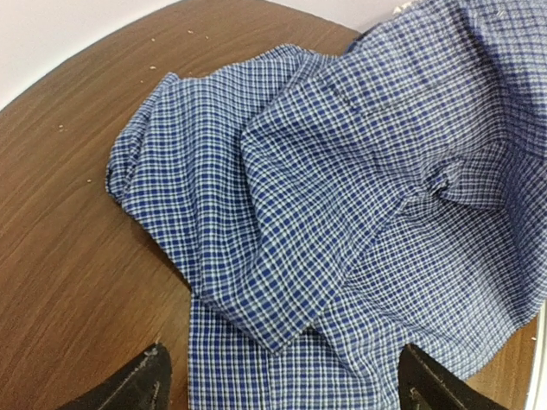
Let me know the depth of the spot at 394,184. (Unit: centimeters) Roughly 21.0 cm.
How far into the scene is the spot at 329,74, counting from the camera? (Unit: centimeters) I'd estimate 17.7 cm.
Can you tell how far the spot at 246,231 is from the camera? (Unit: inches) 7.0 in from the camera.
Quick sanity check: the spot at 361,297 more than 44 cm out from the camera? no
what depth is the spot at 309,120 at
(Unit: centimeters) The spot at 309,120 sits about 18.4 cm away.
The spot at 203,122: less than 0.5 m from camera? yes
